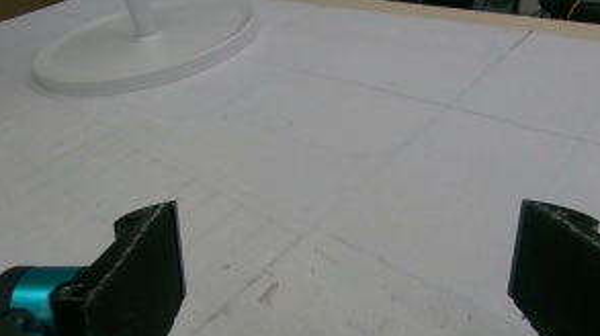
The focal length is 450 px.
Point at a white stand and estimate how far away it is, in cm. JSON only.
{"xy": [117, 56], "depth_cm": 38.2}
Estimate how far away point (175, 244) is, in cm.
10.5
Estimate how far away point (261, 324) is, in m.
0.16
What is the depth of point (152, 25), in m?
0.41
